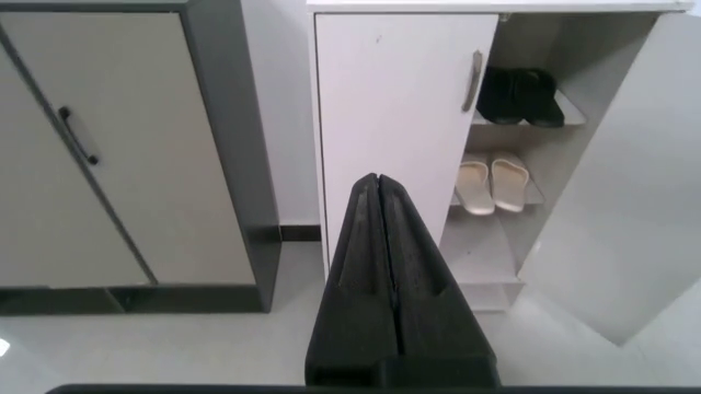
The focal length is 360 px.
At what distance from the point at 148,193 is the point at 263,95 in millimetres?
340

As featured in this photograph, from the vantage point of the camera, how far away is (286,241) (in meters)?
1.162

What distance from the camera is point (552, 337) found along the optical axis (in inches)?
36.57

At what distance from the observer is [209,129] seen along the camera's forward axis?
1.934ft

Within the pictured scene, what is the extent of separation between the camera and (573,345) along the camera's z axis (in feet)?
3.007

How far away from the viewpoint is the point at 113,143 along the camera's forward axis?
1.996 ft

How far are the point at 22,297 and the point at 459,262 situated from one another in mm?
1143

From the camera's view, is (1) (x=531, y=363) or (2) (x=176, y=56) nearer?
(2) (x=176, y=56)

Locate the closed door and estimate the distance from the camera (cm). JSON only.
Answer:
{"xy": [394, 120], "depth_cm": 58.0}

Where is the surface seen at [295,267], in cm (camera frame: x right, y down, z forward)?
(-15.4, 19.7, 109.5)

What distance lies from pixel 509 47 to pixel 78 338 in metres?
1.277

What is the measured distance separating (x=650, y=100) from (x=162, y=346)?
113.9 centimetres

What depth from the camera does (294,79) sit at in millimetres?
824

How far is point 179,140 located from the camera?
60.4cm

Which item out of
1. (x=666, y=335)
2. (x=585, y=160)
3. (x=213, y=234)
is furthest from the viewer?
(x=666, y=335)

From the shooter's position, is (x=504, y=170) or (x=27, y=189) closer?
(x=27, y=189)

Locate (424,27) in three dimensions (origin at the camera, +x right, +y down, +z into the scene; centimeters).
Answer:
(10.6, -23.6, 48.3)

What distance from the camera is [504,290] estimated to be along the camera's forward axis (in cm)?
98.7
